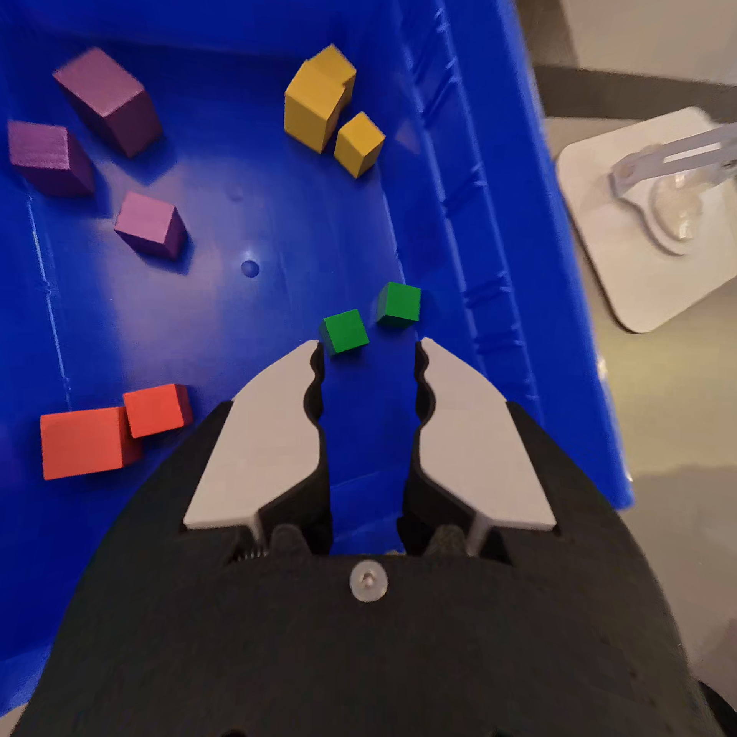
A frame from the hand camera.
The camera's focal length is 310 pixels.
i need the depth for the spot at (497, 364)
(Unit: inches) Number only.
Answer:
5.9
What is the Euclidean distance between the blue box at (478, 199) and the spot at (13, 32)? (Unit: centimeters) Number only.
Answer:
23.9
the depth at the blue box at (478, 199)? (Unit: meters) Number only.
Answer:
0.141
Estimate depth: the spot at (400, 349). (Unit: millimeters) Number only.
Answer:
202
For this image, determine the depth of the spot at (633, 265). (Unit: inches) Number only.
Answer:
10.3
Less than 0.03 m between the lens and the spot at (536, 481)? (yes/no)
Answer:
No.
